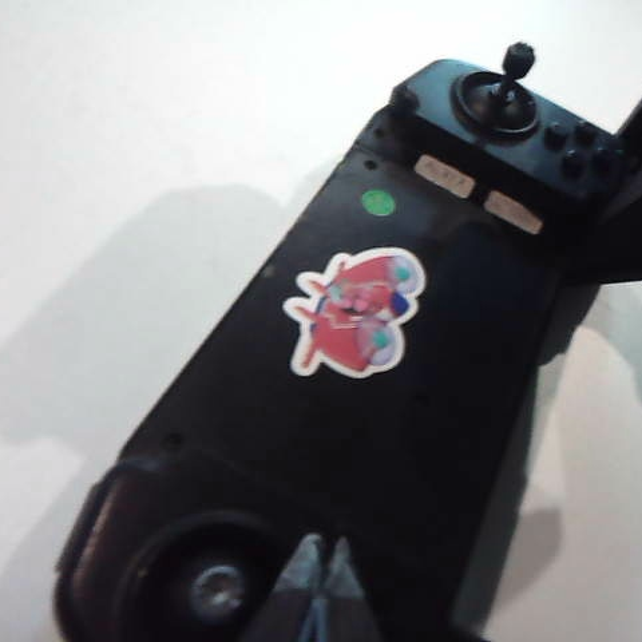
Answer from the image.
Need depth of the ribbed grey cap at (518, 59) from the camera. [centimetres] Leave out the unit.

18.6

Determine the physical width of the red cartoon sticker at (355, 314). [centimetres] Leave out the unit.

3.5

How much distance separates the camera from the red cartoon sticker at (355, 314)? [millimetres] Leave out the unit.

161

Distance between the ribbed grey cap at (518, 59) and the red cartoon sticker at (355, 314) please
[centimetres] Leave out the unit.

9.5

